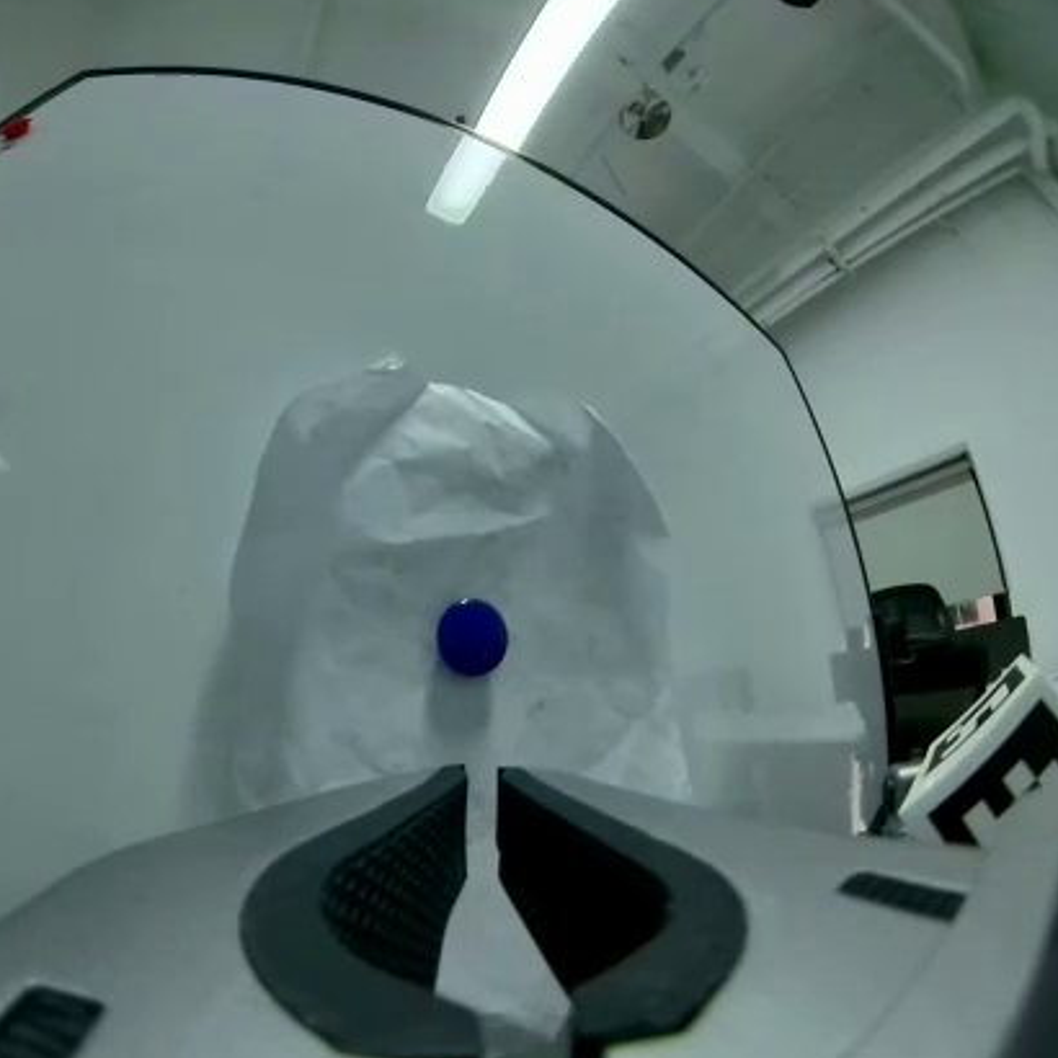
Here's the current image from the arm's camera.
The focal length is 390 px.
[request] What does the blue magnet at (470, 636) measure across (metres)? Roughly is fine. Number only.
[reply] 0.03
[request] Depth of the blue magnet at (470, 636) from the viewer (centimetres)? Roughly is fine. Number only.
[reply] 15
